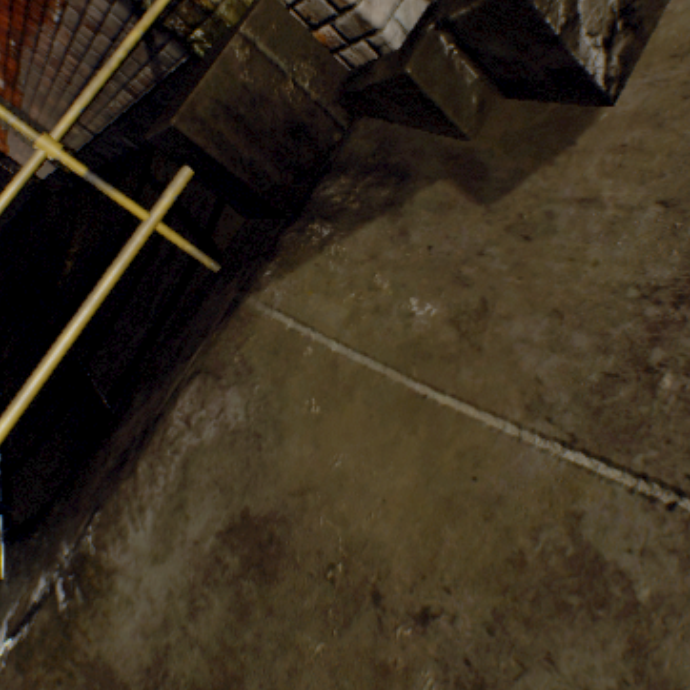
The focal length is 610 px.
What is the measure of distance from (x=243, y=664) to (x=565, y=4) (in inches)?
62.2

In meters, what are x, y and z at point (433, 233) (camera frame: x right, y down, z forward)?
(0.22, -0.29, 1.56)

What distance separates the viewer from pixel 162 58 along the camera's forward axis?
2.68 meters

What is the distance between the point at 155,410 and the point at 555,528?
1.09 m

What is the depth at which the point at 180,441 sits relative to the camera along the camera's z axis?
1611 mm

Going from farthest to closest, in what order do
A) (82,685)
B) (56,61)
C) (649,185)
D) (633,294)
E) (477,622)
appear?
(56,61), (82,685), (649,185), (633,294), (477,622)

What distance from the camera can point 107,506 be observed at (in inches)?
64.0

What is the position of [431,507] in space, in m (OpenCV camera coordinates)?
(0.16, 0.30, 1.27)

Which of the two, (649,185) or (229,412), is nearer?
(649,185)

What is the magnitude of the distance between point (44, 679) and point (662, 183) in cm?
177

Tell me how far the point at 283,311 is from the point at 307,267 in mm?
140

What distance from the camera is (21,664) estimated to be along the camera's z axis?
1.54 metres

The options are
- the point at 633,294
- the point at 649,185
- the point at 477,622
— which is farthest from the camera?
the point at 649,185

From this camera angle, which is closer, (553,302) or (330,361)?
(553,302)

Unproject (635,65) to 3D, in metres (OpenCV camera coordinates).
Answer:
(0.71, -0.69, 1.47)

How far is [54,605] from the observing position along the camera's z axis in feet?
5.15

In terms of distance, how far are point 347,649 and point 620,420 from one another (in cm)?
65

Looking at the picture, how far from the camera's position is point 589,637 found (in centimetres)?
100

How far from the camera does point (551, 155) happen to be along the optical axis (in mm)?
1492

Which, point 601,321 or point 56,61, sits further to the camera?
point 56,61

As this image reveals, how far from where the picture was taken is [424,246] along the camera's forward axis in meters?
1.55

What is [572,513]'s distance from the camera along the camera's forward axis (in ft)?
3.62

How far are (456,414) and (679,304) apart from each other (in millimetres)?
466
